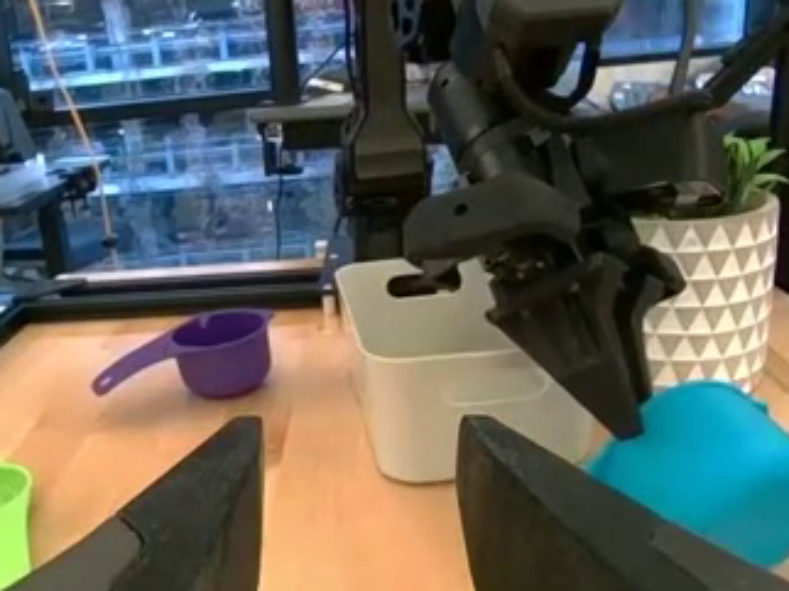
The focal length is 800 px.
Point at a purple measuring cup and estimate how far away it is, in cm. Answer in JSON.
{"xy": [219, 346], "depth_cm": 57.6}
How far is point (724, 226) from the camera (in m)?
0.470
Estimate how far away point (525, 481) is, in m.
0.083
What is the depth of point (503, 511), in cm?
8.7
